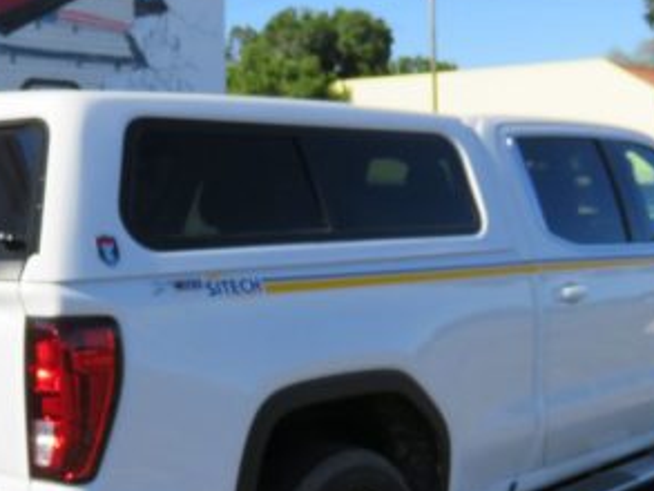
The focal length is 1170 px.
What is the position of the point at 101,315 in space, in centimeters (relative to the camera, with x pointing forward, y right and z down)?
(299, -58, 18)

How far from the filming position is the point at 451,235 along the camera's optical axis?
4.24 meters

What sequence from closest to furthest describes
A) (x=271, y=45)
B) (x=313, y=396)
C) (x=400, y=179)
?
(x=313, y=396)
(x=400, y=179)
(x=271, y=45)

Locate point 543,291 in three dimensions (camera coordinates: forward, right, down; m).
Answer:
(4.57, 0.83, 0.18)

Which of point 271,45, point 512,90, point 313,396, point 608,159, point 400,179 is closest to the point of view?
point 313,396

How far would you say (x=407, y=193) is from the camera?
421cm

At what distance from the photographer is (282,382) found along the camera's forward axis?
3432 millimetres

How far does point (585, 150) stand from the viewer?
5.27 meters

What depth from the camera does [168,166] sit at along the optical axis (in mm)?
3430

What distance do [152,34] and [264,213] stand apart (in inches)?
433

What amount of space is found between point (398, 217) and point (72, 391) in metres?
1.55

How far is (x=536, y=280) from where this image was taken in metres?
4.54

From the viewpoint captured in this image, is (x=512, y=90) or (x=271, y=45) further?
(x=271, y=45)

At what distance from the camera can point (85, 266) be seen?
118 inches

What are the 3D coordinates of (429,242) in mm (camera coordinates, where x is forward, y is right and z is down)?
(4095, 353, -10)

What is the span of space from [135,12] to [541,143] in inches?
389

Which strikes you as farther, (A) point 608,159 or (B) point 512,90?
(B) point 512,90

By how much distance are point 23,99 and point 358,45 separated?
61.8m

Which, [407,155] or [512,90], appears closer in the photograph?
[407,155]

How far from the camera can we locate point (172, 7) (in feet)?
47.2

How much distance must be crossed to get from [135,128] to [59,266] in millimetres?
551

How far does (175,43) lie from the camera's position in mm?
14430

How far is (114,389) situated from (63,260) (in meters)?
0.36
